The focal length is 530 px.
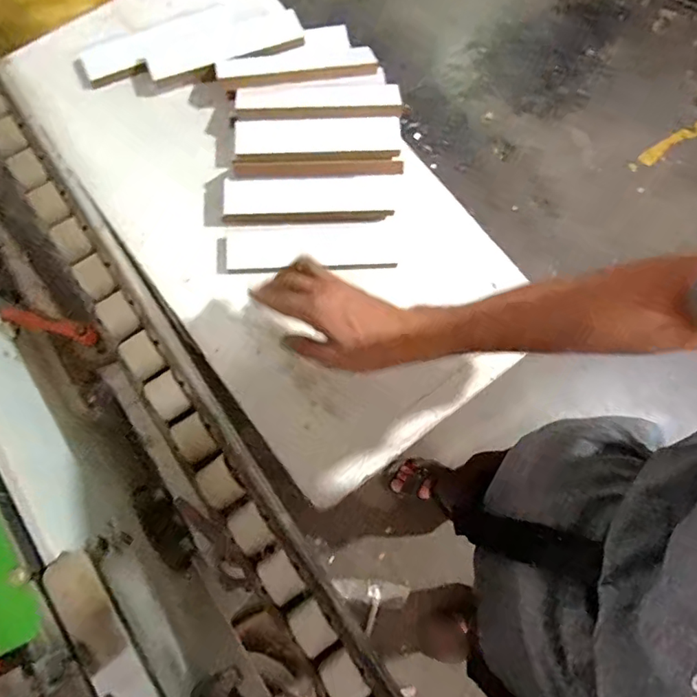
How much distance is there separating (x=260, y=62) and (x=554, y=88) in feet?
4.302

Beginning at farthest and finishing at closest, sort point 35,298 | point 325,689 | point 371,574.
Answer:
point 371,574
point 35,298
point 325,689

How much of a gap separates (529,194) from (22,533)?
1.580 metres

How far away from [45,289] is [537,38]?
1.605 meters

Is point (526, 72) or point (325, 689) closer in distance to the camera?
point (325, 689)

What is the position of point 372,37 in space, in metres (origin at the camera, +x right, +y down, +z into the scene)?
(0.085, -1.078, 1.827)

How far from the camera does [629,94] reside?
1650mm

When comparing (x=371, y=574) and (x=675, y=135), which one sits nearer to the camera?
(x=371, y=574)

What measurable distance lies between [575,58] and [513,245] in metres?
0.640

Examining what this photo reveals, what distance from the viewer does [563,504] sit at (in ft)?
1.338

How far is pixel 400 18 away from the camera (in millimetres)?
1714

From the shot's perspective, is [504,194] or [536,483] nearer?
[536,483]

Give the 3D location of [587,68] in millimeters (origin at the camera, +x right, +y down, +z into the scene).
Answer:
(746, -875, 1647)

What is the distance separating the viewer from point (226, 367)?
1.862 feet

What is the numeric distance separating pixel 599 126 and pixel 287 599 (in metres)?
1.715

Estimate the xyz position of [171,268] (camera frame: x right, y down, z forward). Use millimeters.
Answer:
(-200, -90, 595)

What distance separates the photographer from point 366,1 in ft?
5.647

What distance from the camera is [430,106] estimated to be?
1568 mm

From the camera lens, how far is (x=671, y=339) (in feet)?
1.252

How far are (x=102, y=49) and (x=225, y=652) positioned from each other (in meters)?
0.733

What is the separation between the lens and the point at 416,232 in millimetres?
602

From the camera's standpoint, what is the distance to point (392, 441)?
561 mm

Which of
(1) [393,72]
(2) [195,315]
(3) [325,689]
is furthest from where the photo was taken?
(1) [393,72]
